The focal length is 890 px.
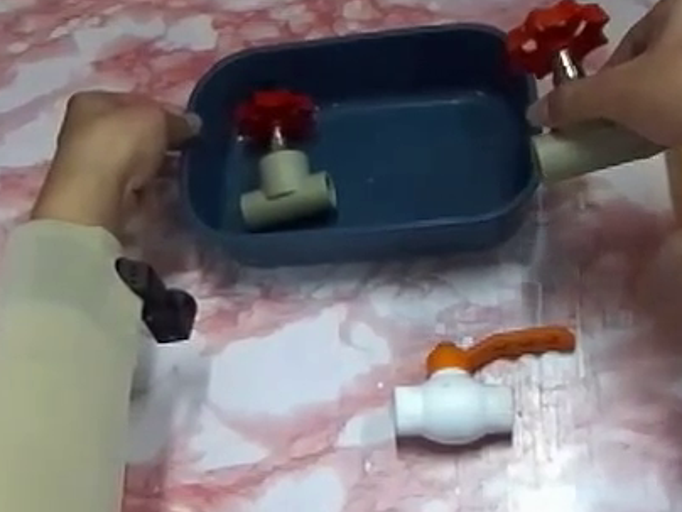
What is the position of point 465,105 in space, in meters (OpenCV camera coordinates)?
(0.092, -0.111, 0.661)

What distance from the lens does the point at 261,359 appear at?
0.606 meters

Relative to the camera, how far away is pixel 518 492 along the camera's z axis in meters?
0.534

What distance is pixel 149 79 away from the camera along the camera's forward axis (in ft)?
2.443

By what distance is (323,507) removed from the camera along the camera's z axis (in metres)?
0.550

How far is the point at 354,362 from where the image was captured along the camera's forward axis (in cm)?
59.3

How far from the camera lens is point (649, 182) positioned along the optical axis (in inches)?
24.48

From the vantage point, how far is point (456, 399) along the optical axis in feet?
1.737

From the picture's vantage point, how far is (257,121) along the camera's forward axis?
65.0cm

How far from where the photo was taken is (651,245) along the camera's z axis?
0.596 m

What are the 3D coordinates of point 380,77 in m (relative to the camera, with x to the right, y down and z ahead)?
(0.030, -0.134, 0.674)

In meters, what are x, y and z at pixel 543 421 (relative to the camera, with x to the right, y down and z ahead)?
(0.126, 0.102, 0.550)
